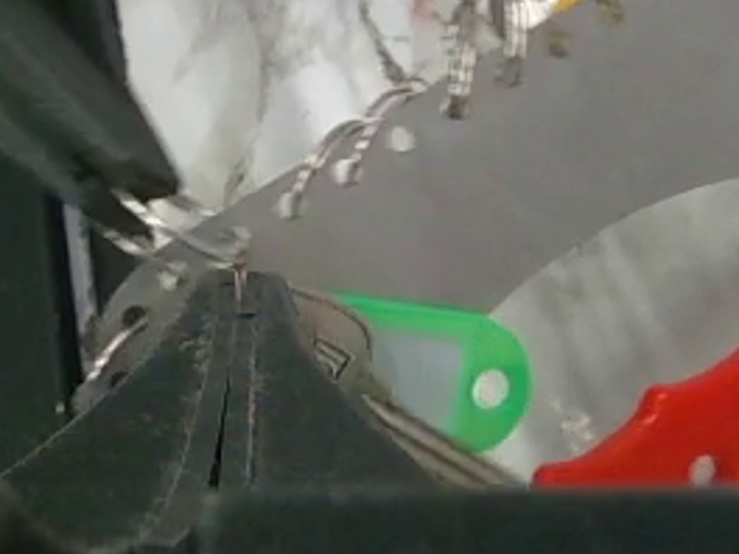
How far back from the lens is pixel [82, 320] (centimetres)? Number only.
30.7
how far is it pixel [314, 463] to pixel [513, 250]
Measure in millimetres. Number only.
94
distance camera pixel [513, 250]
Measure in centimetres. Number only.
17.4
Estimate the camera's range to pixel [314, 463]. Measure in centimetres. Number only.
8.6
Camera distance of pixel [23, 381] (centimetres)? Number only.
30.4
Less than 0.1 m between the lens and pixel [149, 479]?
Yes.
